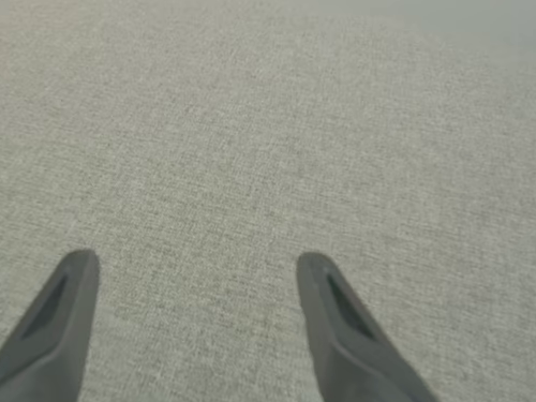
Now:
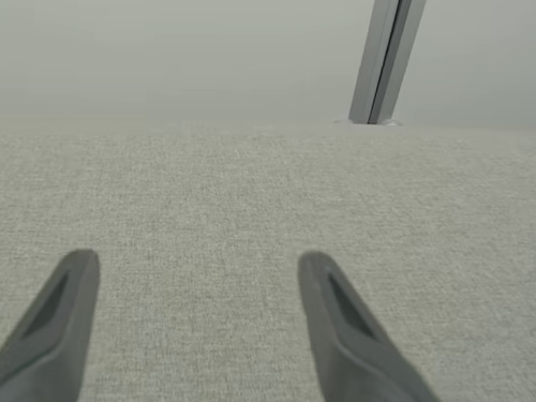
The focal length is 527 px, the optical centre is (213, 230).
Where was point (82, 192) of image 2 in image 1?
[420, 69]
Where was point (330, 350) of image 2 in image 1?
on the gripper
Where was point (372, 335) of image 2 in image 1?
on the gripper
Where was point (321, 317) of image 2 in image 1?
on the gripper
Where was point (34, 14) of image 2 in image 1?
out of view
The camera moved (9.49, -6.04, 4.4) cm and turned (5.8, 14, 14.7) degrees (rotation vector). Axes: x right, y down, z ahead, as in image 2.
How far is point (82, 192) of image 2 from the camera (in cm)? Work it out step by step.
Same point in image 1: (420, 69)
Lens distortion: small
Corrected for the turn = (420, 69) rotated by (-5.8, -14, -14.7) degrees = (243, 105)
Shift in x = 243 - 82 = 161 px
Pixels from centre = 243 - 213 = 30 px
Depth = (focal length * move right - pixels from centre * move ahead) / shift = (527 * 9.49 - 30 * 4.4) / 161 = (5001.23 - 132) / 161 = 4869.23 / 161 = 30.2 cm
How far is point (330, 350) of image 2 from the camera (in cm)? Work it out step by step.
Same point in image 1: it moves with the camera, so can't triangulate
Estimated depth ~ 8.2 cm
